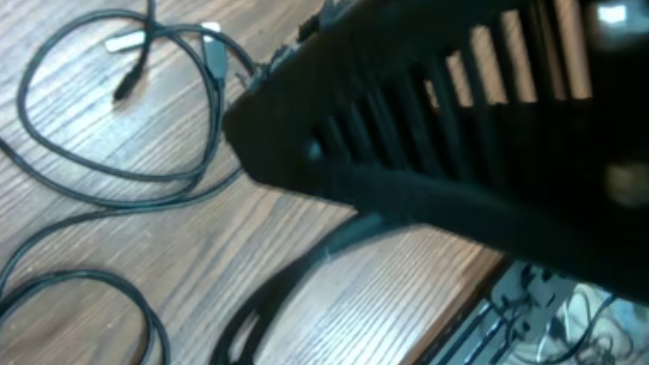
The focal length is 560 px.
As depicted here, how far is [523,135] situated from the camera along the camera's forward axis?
74 mm

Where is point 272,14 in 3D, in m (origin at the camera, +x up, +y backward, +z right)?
(0.132, -0.444, -0.040)

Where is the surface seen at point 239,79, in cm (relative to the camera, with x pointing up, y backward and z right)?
(7.9, -43.3, -6.4)

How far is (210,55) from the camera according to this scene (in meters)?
0.421

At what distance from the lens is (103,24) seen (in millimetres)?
401

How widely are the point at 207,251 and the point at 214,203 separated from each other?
0.119 feet

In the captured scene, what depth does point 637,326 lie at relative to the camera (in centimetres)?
54.2

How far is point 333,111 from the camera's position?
8.3 cm

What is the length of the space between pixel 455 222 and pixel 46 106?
0.371m

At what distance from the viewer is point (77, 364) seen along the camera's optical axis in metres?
0.386

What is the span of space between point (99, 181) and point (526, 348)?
1.290 ft

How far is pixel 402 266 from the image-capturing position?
477mm

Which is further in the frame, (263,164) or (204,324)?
(204,324)

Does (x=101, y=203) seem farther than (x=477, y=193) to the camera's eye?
Yes

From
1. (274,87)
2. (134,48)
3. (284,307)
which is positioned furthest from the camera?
(284,307)

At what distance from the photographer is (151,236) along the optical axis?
16.00 inches

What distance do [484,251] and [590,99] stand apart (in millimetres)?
459

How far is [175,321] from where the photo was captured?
409mm

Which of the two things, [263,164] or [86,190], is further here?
[86,190]

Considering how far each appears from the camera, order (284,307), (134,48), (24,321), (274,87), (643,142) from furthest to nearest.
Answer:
(284,307) → (134,48) → (24,321) → (274,87) → (643,142)

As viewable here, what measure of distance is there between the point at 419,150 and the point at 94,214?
1.166 feet

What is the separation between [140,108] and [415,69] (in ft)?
1.197

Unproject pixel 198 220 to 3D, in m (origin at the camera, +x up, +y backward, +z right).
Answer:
(-0.029, -0.418, -0.093)
